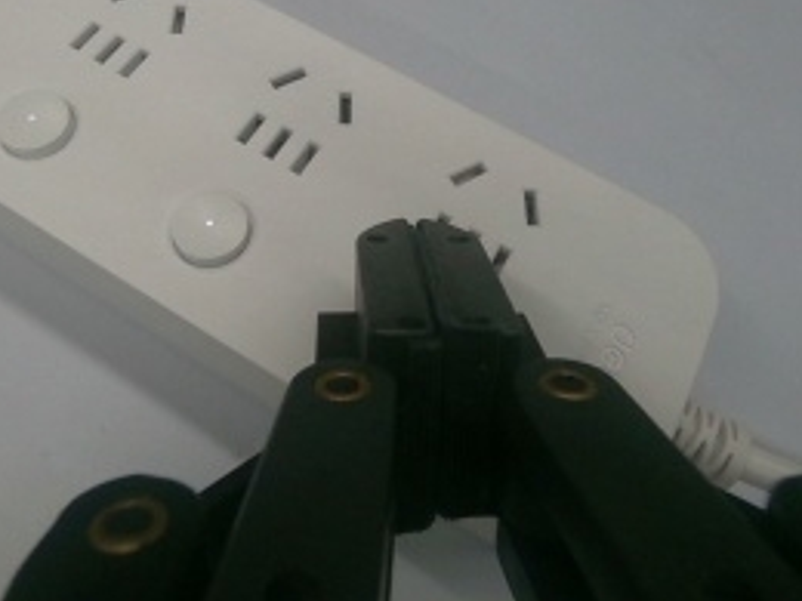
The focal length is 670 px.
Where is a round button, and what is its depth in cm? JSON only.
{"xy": [211, 226], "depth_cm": 12.2}
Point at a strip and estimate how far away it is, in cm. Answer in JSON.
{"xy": [149, 127], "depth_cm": 13.2}
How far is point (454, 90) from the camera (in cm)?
17.9
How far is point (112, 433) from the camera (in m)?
0.14
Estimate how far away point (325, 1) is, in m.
0.19
